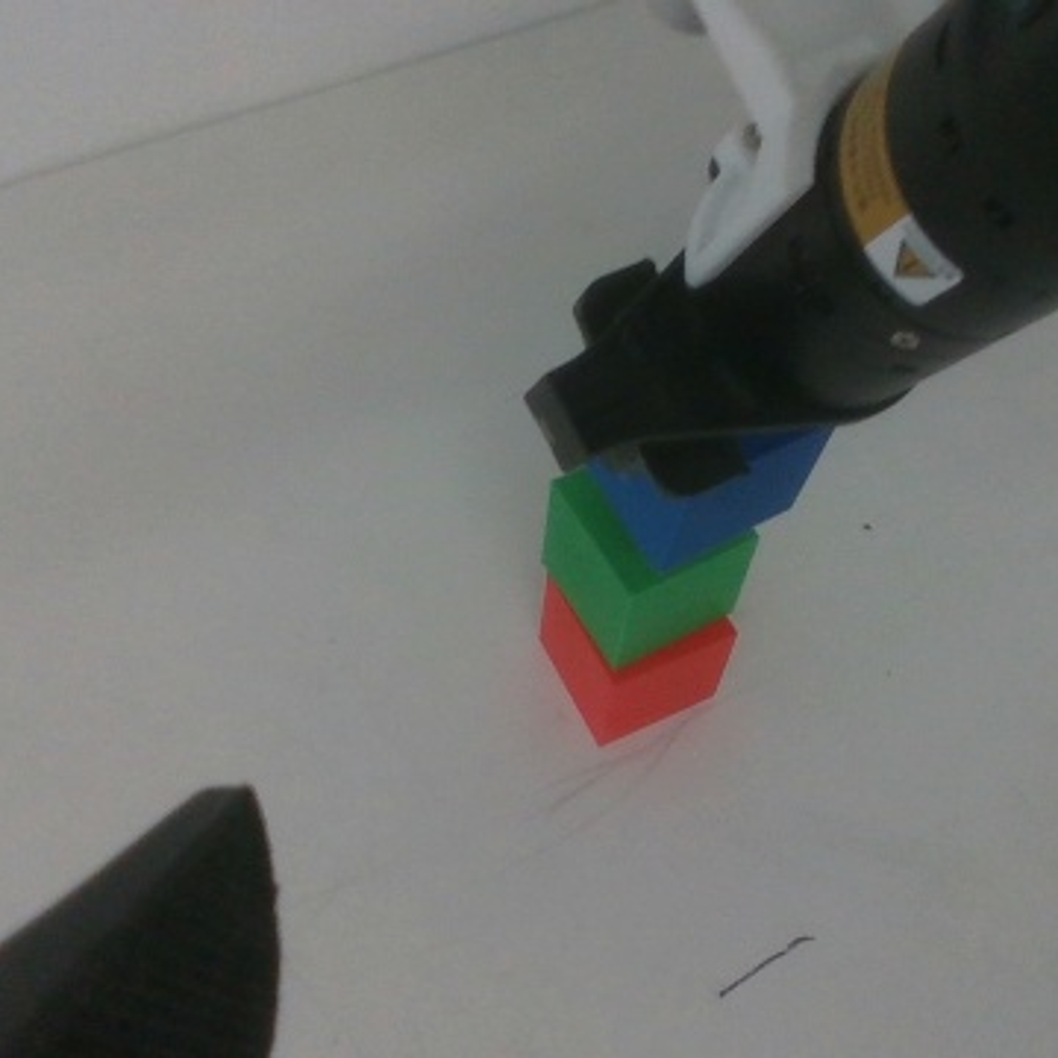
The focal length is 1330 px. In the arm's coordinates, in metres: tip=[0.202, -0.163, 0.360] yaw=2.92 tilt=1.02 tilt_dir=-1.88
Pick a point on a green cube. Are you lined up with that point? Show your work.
Green cube: at (624, 559)
Going straight down, the gripper lands: below the image
Offset right in the image: about 0.018 m
Offset up in the image: about 0.200 m
Image right, in the arm's axes = (cos(yaw), sin(yaw)) = (cos(2.92), sin(2.92)) = (-0.976, 0.220)
Image up, in the arm's axes = (-sin(yaw), cos(yaw)) = (-0.220, -0.976)
Move = offset right * image right + offset up * image up = 0.018 * (-0.976, 0.220) + 0.200 * (-0.220, -0.976) = (-0.062, -0.191) m
Goal = tip + move = (0.202, -0.163) + (-0.062, -0.191) = (0.140, -0.354) m
Length of the move = sqrt((-0.062)^2 + (-0.191)^2) = 0.201 m
Lined up (within 0.02 m)? 0.201 >= 0.02, so no
